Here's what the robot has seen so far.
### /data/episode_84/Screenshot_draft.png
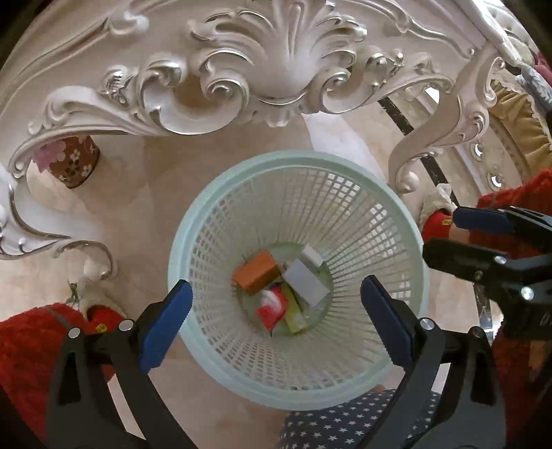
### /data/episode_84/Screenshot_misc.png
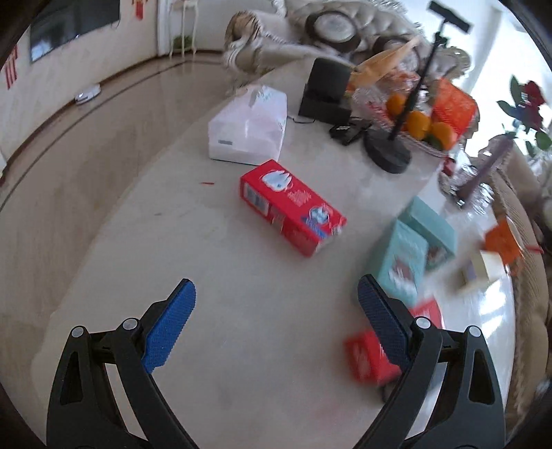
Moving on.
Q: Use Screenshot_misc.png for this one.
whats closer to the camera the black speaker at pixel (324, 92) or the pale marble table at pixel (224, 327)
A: The pale marble table.
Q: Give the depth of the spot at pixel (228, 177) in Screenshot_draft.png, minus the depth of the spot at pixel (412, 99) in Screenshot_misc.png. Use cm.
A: -7.1 cm.
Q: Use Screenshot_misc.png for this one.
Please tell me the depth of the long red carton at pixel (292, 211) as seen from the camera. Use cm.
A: About 19.4 cm.
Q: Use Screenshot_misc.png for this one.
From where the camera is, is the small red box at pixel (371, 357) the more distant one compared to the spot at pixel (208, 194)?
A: No.
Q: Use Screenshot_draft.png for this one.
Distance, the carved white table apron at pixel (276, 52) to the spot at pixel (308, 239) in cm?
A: About 30.5 cm.
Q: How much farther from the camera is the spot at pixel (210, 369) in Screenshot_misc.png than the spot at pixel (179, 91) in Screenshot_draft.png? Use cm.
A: 2.1 cm.
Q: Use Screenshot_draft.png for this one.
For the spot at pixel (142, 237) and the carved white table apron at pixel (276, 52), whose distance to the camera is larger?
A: The spot at pixel (142, 237).
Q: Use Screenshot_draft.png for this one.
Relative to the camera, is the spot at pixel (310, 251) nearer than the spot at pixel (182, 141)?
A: Yes.
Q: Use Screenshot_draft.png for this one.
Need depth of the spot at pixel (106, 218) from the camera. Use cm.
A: About 40.0 cm.
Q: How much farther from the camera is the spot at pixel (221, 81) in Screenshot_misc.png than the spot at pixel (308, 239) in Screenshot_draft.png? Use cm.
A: 132.2 cm.
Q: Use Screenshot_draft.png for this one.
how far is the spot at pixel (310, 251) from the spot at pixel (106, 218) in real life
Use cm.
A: About 48.4 cm.
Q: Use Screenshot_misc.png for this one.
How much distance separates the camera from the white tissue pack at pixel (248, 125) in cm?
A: About 22.9 cm.
